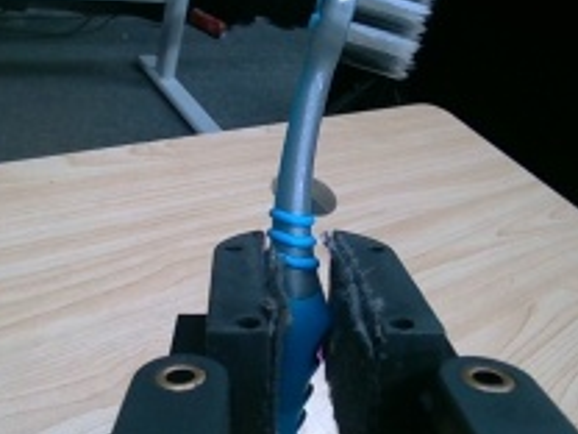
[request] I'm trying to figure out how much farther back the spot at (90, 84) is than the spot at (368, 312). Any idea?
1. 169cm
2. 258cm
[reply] 1
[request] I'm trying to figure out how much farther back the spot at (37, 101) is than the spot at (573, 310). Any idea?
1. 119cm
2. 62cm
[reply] 1
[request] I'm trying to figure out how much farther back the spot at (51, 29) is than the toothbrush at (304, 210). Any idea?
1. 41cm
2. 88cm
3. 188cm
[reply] 3
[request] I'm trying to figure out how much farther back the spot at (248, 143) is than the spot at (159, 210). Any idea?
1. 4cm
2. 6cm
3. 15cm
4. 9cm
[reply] 4
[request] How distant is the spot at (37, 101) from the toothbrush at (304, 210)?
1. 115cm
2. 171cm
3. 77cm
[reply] 2
